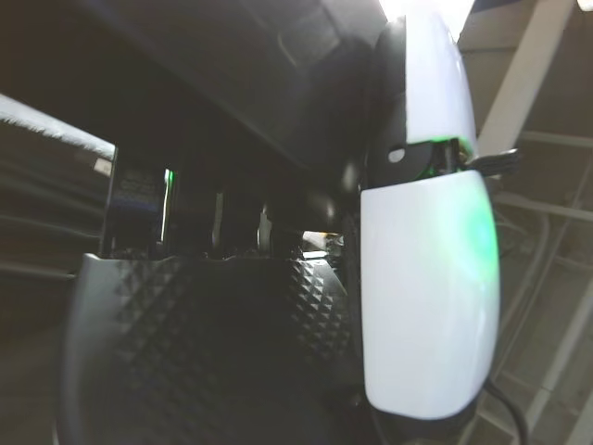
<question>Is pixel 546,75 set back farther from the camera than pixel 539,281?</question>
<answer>No</answer>
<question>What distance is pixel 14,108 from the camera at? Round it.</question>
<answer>1 ft</answer>
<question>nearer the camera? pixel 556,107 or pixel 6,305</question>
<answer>Pixel 6,305</answer>
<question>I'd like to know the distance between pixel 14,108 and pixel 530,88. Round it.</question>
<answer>7 ft</answer>
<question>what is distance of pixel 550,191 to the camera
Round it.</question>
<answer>5 ft</answer>
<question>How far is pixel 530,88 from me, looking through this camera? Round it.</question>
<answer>5 ft</answer>
